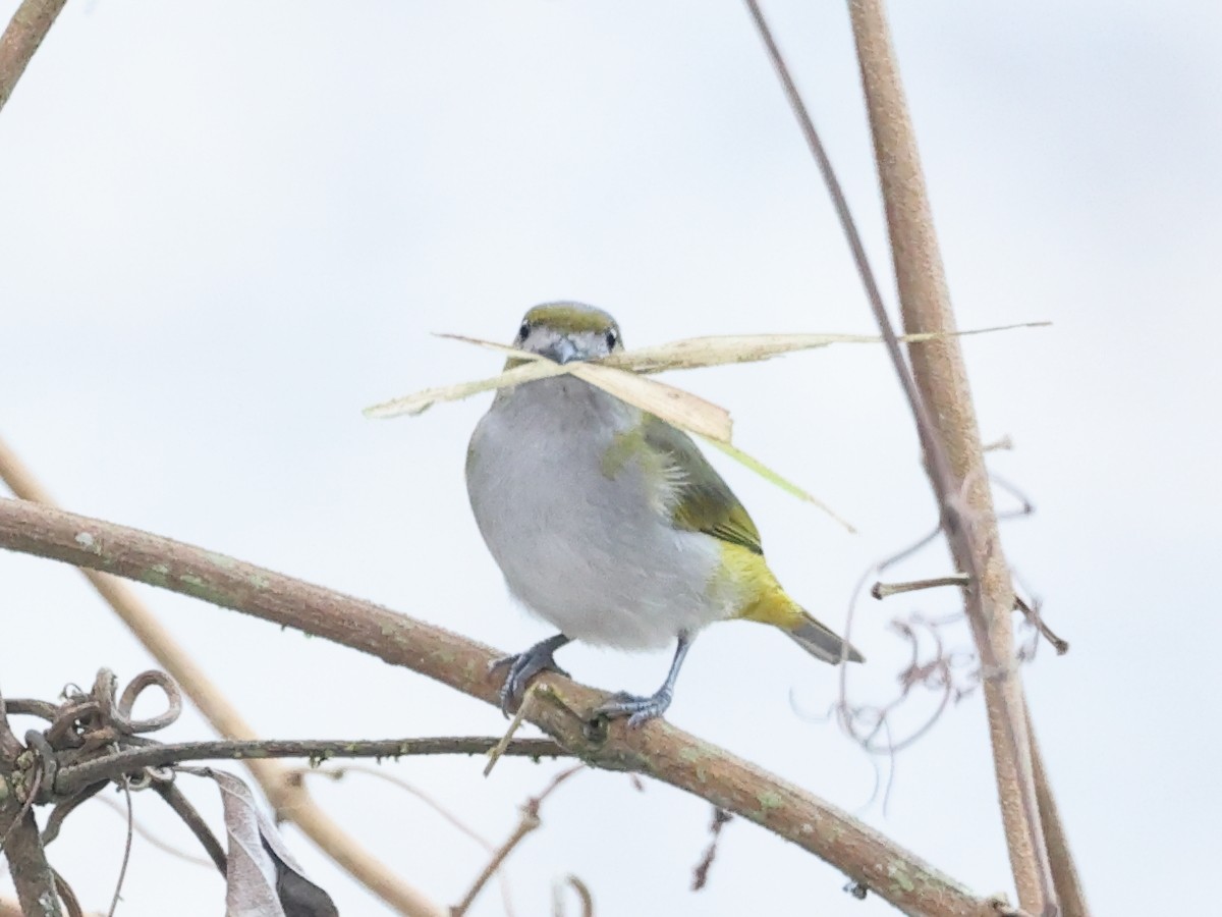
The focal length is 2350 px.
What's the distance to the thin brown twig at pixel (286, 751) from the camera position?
397 millimetres

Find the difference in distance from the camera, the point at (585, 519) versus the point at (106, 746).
148 millimetres

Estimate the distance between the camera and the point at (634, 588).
566 millimetres

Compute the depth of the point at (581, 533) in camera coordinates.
562 millimetres

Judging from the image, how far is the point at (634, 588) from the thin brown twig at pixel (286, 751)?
180 millimetres

